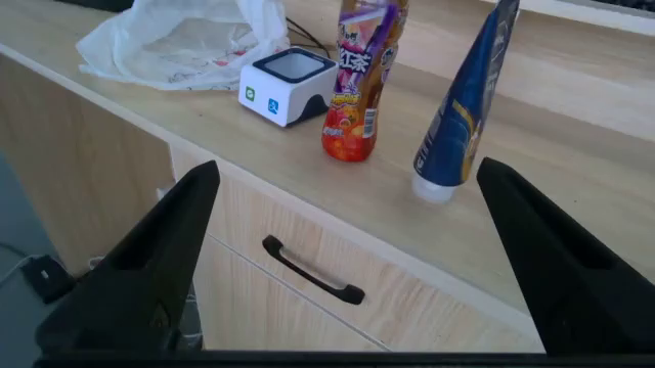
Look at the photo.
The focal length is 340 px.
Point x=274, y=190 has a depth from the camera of 36.0 centimeters.
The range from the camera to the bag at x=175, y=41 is 64.3 centimeters.
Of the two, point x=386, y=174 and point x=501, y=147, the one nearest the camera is point x=386, y=174.
